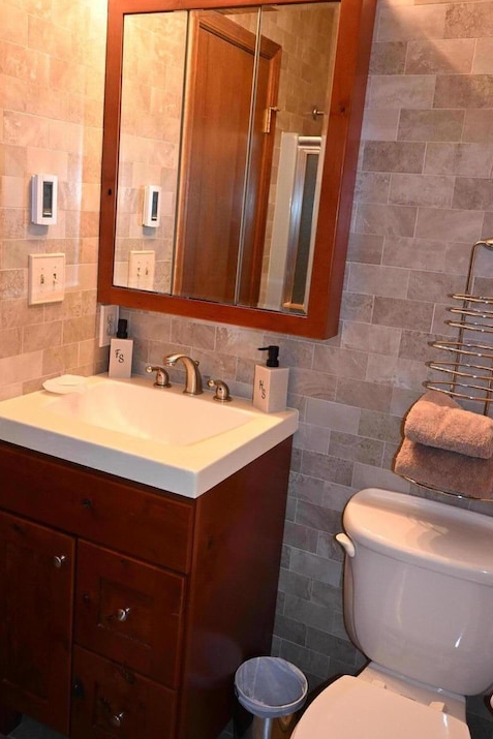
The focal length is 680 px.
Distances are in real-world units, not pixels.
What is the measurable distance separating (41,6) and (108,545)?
1333 mm

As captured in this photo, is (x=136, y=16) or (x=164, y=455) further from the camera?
(x=136, y=16)

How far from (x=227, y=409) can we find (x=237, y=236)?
1.60 ft

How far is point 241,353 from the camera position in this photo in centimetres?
200

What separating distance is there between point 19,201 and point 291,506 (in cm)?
114

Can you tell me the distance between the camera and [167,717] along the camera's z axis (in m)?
1.57

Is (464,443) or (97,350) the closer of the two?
(464,443)

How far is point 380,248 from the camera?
177cm

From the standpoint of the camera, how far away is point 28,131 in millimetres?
1675

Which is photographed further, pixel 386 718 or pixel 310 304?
pixel 310 304

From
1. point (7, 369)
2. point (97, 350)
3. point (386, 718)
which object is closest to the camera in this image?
point (386, 718)

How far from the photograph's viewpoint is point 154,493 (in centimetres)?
149

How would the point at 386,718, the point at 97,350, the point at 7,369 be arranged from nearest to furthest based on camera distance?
the point at 386,718 < the point at 7,369 < the point at 97,350

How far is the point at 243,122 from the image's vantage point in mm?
1826

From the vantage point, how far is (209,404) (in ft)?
6.28

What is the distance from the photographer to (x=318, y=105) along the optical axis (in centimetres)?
170

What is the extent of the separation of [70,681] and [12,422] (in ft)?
2.21

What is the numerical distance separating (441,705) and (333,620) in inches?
19.5

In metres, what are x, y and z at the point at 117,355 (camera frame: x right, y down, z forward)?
(-0.40, -0.05, 2.08)

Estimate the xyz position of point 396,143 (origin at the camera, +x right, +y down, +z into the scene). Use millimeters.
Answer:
(378, -572, 1713)

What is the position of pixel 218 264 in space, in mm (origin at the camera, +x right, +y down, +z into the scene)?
(-81, -302, 1929)

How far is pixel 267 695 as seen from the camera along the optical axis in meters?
1.92

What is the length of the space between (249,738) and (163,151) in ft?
5.35
